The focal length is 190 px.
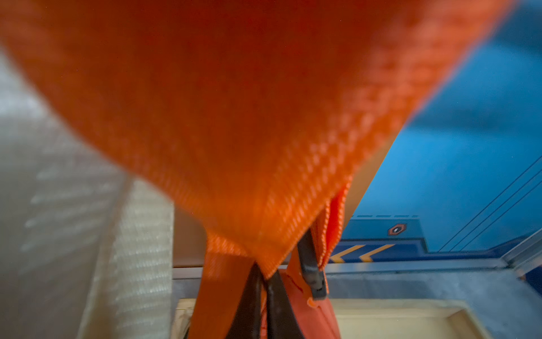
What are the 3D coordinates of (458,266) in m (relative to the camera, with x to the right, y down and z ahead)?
(0.531, 0.257, 0.519)

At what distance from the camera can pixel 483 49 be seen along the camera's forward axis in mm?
231

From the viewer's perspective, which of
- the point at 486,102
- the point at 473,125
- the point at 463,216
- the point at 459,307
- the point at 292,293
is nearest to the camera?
the point at 292,293

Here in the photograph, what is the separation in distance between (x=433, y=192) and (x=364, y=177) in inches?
6.73

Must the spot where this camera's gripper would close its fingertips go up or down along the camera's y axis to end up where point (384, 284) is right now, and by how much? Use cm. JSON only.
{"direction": "down", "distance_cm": 21.2}

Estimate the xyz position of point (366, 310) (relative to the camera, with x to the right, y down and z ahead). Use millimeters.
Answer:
(194, 258, 363)

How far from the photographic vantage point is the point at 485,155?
0.335 meters

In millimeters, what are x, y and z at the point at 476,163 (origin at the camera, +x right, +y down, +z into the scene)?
(384, -5, 344)

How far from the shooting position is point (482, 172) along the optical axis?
1.178 feet

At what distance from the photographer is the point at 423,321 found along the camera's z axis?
391 mm

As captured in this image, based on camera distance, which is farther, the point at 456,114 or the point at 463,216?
the point at 463,216

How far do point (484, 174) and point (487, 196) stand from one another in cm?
8.1

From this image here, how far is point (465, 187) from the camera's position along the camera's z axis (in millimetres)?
380

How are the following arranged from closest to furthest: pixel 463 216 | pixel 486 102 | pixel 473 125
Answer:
1. pixel 486 102
2. pixel 473 125
3. pixel 463 216

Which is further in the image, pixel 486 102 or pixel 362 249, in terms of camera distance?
pixel 362 249

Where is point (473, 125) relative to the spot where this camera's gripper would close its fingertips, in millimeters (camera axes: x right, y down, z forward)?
(324, -110, 199)

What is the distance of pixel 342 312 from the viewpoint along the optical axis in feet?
1.192

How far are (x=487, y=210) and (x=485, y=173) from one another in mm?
145

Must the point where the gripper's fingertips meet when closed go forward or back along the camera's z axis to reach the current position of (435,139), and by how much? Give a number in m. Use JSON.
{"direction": "forward", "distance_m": 0.206}

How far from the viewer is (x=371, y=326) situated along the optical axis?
1.218 ft

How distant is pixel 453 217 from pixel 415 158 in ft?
0.821

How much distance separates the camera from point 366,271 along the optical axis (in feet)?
1.580

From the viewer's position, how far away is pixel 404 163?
322 mm

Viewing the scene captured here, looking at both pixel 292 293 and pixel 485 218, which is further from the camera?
pixel 485 218

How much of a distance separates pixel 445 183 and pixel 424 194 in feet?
0.125

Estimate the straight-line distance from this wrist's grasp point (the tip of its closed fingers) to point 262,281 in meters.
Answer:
0.017

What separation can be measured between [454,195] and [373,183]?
0.675 ft
